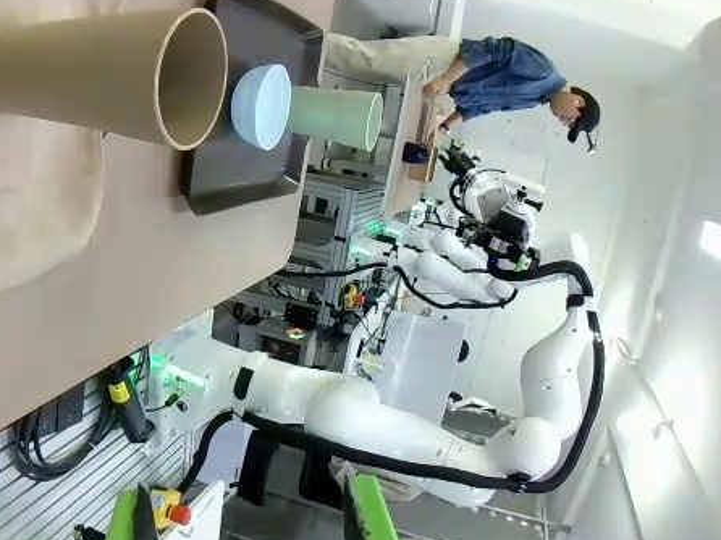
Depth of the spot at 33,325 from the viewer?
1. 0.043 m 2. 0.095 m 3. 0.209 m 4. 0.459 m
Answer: 4
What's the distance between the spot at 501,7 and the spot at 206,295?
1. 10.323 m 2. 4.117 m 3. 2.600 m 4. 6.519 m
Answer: 2
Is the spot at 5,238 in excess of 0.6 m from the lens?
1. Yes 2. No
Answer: 2
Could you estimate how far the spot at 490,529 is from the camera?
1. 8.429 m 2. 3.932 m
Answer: 2
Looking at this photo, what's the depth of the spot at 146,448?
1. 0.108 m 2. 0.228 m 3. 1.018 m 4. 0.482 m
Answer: 3
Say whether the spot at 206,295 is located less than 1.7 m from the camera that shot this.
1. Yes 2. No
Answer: 1
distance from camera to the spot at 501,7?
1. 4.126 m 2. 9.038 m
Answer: 1
